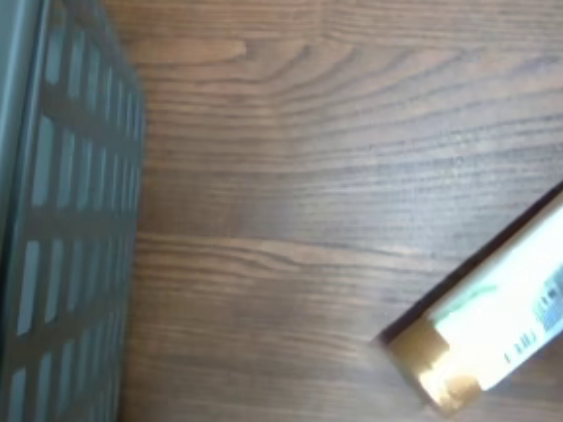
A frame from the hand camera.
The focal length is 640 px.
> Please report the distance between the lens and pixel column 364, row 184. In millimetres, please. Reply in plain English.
From the viewpoint of this photo, pixel column 364, row 184 is 381 mm away.
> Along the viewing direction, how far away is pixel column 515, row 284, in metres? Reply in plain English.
Pixel column 515, row 284 appears at a camera distance of 0.329 m.
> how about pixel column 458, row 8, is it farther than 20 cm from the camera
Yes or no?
yes
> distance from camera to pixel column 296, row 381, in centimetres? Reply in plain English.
The camera is separated from pixel column 296, row 381 by 37.8 cm.
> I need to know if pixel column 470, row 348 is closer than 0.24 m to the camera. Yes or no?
no
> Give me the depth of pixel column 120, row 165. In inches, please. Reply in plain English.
The z-distance from the camera to pixel column 120, row 165 is 11.8 in.
